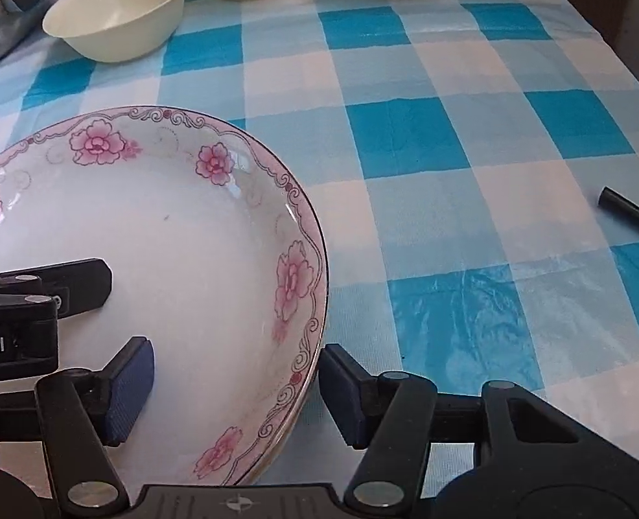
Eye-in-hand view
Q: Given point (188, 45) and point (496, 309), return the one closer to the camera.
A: Point (496, 309).
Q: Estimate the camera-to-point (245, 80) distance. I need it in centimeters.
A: Approximately 28.0 cm.
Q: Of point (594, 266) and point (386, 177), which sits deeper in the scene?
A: Point (386, 177).
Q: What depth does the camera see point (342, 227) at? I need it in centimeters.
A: Approximately 21.6 cm.
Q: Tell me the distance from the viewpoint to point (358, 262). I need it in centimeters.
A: Approximately 20.6 cm.
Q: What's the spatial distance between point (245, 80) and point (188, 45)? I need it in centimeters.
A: Approximately 6.8 cm.
